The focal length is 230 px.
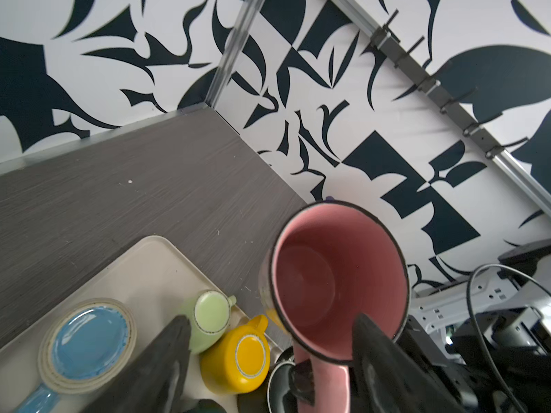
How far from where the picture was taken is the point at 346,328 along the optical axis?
0.490ft

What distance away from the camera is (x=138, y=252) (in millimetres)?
417

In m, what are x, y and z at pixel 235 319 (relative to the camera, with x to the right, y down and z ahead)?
(-0.079, 0.207, 0.460)

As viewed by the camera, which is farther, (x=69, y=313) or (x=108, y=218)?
(x=108, y=218)

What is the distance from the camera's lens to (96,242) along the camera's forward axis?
0.390 metres

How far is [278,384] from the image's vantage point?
350mm

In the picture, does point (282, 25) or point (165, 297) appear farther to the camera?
point (282, 25)

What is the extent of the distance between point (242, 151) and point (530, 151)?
2.450ft

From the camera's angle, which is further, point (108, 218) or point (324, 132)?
point (324, 132)

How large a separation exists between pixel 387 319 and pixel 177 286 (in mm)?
392

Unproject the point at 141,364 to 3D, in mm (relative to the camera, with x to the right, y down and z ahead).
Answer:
(-39, 43, 68)

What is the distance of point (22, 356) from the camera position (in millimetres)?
278

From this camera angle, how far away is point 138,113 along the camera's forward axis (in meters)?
0.582

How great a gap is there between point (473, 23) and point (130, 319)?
0.805 m

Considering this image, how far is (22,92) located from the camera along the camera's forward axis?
0.343 meters

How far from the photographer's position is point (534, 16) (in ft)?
1.523

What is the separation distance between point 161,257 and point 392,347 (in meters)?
0.445
